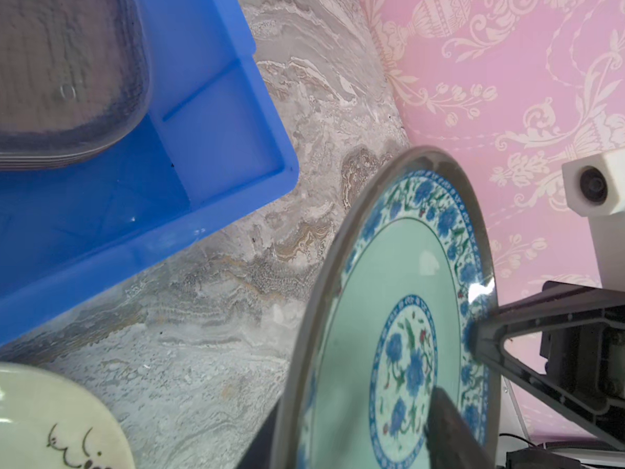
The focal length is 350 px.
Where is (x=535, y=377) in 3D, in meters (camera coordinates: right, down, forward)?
(0.108, 0.065, 0.160)

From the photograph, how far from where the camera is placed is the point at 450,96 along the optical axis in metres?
0.58

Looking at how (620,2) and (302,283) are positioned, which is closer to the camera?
(302,283)

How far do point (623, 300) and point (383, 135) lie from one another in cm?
41.2

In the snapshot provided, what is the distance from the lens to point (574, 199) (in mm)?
187

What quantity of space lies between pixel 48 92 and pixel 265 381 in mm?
221

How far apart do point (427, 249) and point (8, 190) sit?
0.21m

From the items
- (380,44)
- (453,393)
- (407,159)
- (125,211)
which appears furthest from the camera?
(380,44)

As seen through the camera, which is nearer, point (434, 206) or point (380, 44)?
point (434, 206)

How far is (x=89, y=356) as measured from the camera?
0.709 feet

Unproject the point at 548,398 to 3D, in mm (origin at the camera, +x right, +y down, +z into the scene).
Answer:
(112, 72, 157)

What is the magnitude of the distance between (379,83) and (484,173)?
0.790ft

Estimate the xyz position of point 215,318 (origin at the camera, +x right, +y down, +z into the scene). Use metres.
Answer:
(-0.066, 0.055, 0.271)

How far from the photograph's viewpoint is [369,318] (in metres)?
0.11

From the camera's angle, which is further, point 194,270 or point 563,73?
point 563,73

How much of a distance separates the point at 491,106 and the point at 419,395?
55.7 cm

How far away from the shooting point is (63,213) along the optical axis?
0.21 metres

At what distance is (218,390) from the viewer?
263 millimetres

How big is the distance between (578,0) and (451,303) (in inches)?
21.62

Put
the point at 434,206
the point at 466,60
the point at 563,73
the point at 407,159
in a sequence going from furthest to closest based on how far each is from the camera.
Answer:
the point at 466,60
the point at 563,73
the point at 434,206
the point at 407,159

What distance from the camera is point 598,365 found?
0.520 feet

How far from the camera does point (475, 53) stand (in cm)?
53.2

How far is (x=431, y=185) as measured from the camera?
12.0 centimetres
